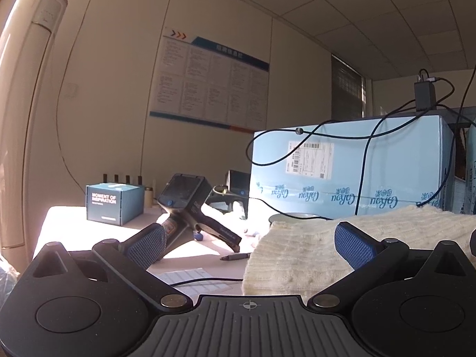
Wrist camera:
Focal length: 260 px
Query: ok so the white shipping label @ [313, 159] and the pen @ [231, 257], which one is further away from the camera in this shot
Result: white shipping label
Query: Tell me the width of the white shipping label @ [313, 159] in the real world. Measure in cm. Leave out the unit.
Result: 7.3
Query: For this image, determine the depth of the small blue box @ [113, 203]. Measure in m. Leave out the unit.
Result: 0.597
